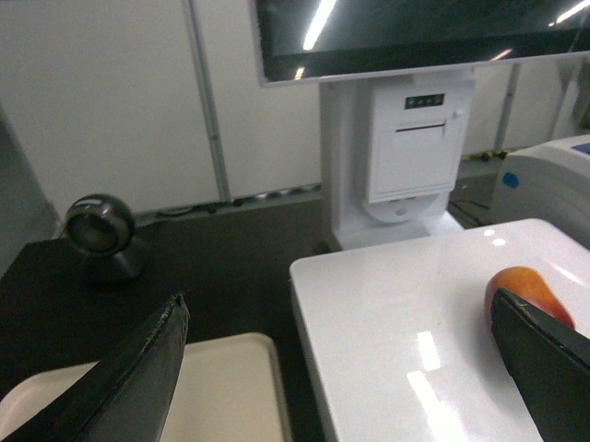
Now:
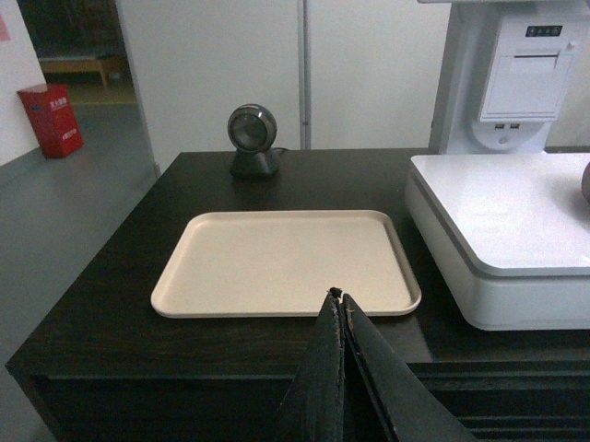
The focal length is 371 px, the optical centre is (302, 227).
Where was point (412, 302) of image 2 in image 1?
out of view
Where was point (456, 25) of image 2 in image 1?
[325, 89]
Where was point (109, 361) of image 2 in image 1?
out of view
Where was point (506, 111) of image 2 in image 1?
[397, 189]
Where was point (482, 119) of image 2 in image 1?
[371, 200]
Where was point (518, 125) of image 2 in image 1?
[414, 197]
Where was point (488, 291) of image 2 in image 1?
out of view
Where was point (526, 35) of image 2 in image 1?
[406, 107]
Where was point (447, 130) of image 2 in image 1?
[336, 207]
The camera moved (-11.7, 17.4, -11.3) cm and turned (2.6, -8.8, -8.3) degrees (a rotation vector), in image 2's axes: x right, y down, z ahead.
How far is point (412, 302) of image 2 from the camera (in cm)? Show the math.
In image 1: out of view, so can't triangulate
Depth by eye ≈ 40.5 cm
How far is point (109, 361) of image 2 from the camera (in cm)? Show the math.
In image 1: out of view, so can't triangulate
Depth by eye ≈ 35.4 cm
